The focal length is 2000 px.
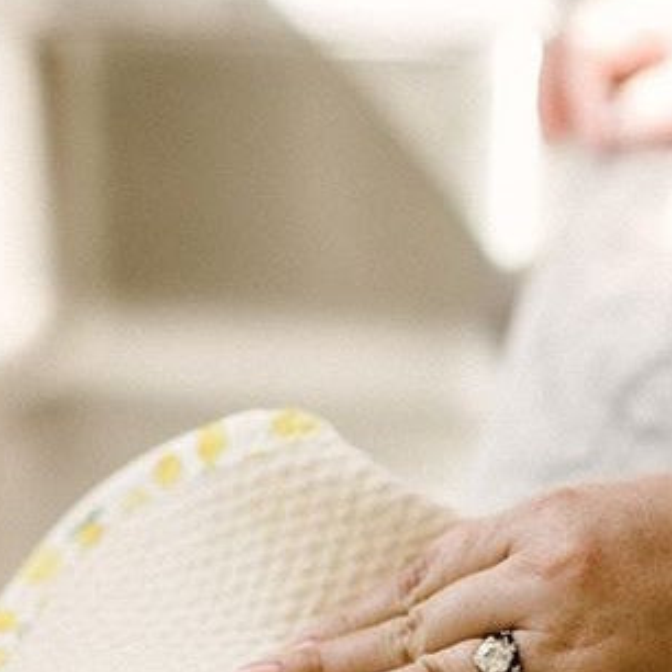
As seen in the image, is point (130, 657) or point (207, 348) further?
point (207, 348)

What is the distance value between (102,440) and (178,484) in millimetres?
606

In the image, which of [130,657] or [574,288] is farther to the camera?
[574,288]

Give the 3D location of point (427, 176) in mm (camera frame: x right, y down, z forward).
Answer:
(59, -103, 1305)

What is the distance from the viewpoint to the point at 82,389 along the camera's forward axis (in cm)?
134

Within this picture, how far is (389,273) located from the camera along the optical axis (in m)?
1.33

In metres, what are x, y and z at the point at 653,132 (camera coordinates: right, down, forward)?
(0.18, -0.11, 1.12)

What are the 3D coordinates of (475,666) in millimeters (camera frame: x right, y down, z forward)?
(42, 100, 609)

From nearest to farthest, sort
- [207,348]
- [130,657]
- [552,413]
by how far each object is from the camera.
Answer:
1. [130,657]
2. [552,413]
3. [207,348]

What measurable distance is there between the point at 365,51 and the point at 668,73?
227mm

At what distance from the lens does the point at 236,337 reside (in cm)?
136

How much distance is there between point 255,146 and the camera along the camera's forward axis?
1.34m

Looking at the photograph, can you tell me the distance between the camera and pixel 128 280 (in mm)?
1381

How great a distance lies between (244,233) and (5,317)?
18cm

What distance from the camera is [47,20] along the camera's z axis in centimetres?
134

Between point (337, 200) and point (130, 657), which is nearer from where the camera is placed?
point (130, 657)

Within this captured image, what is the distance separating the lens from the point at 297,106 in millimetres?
1321

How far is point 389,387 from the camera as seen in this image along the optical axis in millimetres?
1313

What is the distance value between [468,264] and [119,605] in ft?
2.23

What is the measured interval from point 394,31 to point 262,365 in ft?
0.77

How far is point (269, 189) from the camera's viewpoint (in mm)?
1345

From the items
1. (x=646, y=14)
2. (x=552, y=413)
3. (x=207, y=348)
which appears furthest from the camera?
(x=207, y=348)

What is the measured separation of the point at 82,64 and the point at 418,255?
26 cm
